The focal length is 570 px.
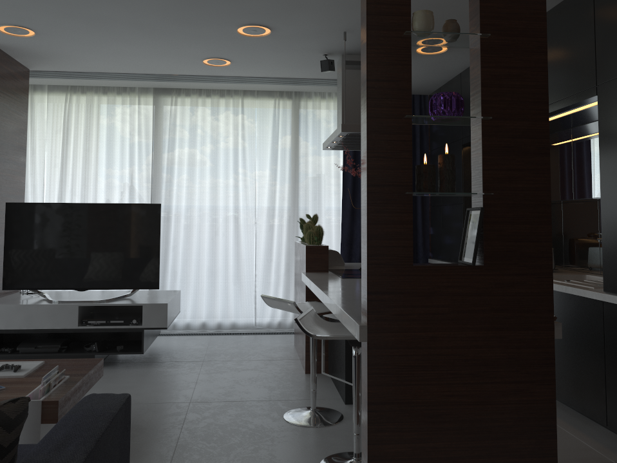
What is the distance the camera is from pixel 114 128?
5938 millimetres

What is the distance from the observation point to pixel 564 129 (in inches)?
173

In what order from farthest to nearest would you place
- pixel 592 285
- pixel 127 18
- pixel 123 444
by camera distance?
pixel 127 18 → pixel 592 285 → pixel 123 444

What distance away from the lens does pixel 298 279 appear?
4.99 metres

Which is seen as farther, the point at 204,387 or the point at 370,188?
the point at 204,387

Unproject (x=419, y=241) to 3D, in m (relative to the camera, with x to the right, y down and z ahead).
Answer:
(1.20, 0.10, 6.22)

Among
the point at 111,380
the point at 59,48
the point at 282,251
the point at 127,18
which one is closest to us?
the point at 127,18

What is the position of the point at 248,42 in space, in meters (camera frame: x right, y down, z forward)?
(-0.47, -1.48, 4.37)

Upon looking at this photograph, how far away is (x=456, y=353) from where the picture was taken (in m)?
2.18

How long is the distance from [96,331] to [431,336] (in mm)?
3111

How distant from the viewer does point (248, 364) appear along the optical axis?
4661 mm

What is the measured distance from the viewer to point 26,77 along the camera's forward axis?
16.7 feet

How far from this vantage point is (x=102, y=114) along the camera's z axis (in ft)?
19.5

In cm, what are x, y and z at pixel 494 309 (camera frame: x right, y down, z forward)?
(70, 29, 220)

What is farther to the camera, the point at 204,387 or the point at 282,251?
the point at 282,251

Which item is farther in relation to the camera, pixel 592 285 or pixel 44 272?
pixel 44 272

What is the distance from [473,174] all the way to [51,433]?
1.73 m

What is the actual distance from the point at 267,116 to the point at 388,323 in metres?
4.31

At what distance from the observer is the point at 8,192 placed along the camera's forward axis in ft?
15.8

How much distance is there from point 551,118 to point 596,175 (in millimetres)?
537

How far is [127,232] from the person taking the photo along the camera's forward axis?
4.66m

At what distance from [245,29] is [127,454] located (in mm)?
2986

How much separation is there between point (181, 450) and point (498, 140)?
2.12 meters
